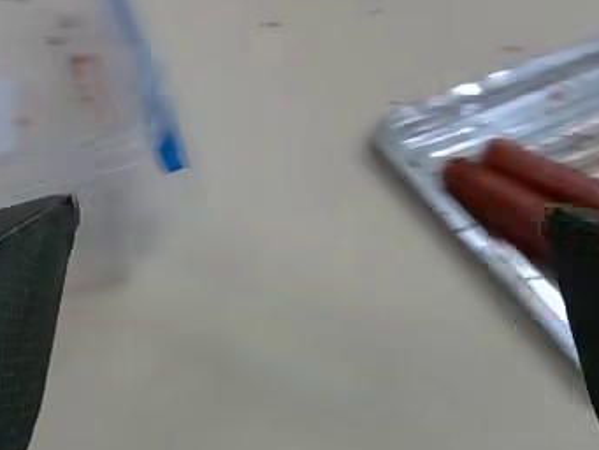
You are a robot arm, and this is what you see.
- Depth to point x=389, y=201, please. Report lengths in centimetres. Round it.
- Somewhere near 25 centimetres.
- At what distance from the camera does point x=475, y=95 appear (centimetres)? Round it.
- Roughly 29 centimetres.
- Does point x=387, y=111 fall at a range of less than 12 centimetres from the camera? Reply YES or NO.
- NO
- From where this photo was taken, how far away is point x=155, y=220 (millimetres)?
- It's roughly 229 millimetres from the lens.
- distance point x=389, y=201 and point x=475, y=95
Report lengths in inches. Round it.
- About 3 inches apart.
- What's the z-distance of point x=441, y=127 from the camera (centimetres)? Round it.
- I'd say 28 centimetres.
